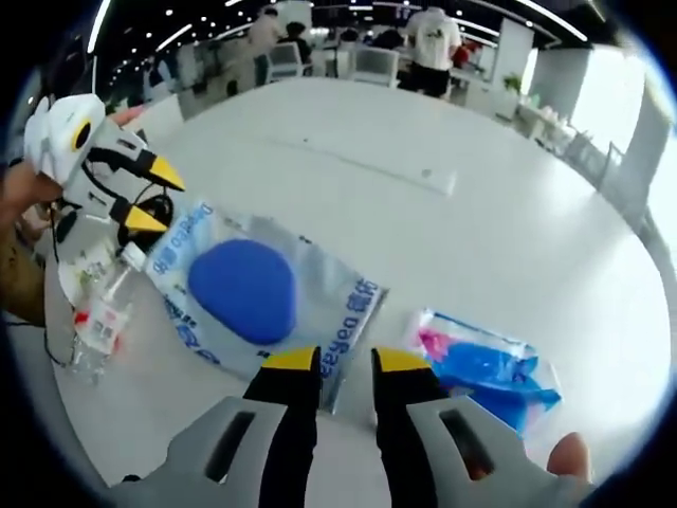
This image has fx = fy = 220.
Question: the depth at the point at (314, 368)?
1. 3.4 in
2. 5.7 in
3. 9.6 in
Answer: 1

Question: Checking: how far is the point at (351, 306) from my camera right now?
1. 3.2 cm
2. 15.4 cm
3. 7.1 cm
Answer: 2

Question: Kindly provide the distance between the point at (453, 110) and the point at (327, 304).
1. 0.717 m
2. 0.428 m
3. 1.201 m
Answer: 1

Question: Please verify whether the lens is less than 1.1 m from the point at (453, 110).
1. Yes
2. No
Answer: 1

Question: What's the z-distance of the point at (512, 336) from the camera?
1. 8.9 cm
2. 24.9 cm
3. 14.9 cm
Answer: 3

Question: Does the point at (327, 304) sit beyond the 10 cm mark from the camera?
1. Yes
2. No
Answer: 1

